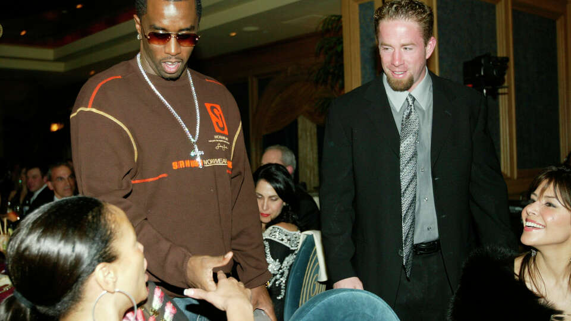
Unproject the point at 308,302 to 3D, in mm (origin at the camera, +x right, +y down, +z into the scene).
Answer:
(55, 332, 1218)

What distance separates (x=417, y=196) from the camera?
190 centimetres

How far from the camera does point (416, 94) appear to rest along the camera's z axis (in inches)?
77.0

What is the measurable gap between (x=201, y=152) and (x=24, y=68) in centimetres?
1013

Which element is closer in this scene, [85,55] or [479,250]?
[479,250]

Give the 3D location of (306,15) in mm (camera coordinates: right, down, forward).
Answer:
(263, -1865, 6691)

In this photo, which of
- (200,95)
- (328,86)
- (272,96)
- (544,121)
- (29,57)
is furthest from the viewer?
(29,57)

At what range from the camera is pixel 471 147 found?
1.94 m

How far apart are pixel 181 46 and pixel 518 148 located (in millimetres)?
4887

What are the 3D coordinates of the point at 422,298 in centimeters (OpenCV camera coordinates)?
(49, 50, 189)

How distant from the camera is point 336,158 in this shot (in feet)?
6.27

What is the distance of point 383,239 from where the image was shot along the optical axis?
186cm

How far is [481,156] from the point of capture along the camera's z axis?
6.37 ft

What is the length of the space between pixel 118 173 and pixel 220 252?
376 millimetres

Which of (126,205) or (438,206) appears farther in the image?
(438,206)

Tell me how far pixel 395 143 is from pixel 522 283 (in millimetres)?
632

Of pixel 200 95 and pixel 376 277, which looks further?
pixel 376 277

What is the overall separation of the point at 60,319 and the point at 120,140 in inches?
18.5

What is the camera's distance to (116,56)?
8984 millimetres

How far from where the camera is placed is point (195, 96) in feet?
5.10

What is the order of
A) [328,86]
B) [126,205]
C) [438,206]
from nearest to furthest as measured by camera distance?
[126,205] → [438,206] → [328,86]

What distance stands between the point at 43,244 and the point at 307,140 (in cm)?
698

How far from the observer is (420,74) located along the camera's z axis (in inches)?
76.6
